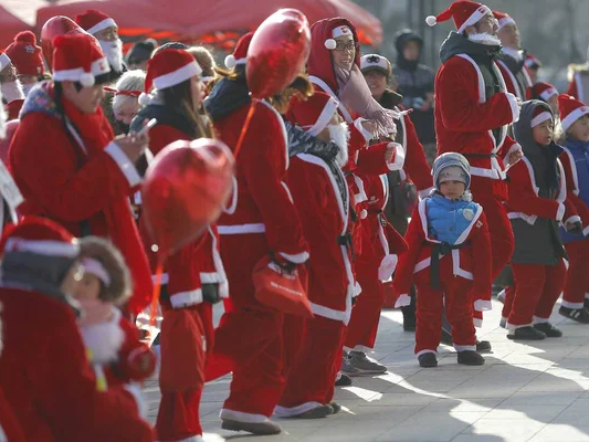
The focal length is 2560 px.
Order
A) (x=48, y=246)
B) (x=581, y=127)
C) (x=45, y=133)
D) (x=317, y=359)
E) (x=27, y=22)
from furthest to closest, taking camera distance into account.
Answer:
1. (x=27, y=22)
2. (x=581, y=127)
3. (x=317, y=359)
4. (x=45, y=133)
5. (x=48, y=246)

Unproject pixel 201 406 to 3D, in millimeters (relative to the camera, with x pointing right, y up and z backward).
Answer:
(-505, -1008, -13957)

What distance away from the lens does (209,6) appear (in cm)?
2853

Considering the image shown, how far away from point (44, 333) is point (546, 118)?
9843 millimetres

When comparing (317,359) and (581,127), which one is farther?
(581,127)

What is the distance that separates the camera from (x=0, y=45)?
26.4m

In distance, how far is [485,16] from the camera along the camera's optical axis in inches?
652

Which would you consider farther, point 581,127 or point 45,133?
point 581,127

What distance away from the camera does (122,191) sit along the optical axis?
10431 mm

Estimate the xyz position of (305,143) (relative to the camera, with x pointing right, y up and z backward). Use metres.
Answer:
(0.06, 0.39, -12.89)

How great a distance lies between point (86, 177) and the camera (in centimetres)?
1027

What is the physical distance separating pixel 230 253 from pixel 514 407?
1984mm

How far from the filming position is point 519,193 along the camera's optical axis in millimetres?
17429

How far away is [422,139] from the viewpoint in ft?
87.3

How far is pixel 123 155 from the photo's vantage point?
1033 cm

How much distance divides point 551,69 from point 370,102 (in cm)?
6250

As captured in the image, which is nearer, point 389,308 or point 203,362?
point 203,362

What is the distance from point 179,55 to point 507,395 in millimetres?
3444

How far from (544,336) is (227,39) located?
48.6ft

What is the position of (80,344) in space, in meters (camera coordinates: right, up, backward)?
(-0.70, -0.40, -8.40)

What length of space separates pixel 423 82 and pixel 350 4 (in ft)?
16.7

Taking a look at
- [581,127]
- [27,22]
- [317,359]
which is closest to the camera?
[317,359]

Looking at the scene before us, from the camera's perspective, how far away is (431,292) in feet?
51.8
